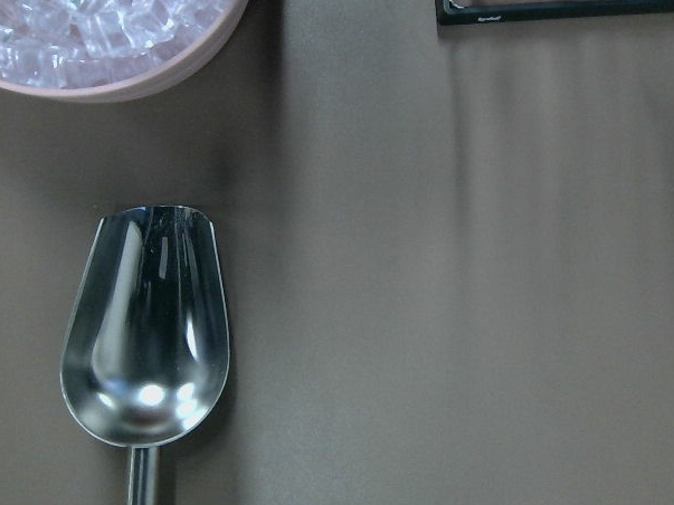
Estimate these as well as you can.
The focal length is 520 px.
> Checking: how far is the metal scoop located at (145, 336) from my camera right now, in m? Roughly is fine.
0.31 m.
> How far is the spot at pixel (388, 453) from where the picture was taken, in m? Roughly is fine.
0.35 m.
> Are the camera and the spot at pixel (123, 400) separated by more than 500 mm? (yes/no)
No.
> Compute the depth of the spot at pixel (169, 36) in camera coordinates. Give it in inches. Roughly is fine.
11 in.
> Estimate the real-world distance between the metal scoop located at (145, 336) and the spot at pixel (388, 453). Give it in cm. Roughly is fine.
17 cm.
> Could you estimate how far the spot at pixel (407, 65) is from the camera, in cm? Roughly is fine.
35 cm.
